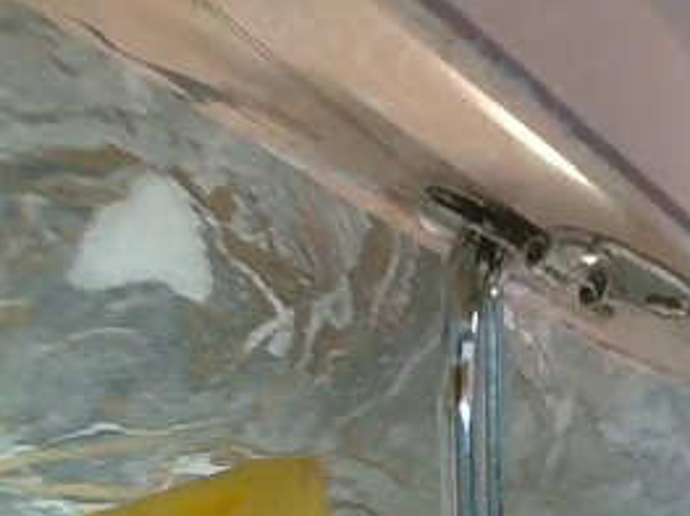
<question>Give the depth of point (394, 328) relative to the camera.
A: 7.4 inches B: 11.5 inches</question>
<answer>A: 7.4 inches</answer>
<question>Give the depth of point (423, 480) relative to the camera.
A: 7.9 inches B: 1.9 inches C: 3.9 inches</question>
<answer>A: 7.9 inches</answer>
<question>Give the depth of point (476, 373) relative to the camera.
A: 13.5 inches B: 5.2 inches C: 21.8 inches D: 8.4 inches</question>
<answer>B: 5.2 inches</answer>
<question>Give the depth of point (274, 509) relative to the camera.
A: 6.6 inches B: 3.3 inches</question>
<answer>B: 3.3 inches</answer>
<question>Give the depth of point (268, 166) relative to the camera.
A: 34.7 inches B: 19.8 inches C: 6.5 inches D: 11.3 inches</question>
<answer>C: 6.5 inches</answer>
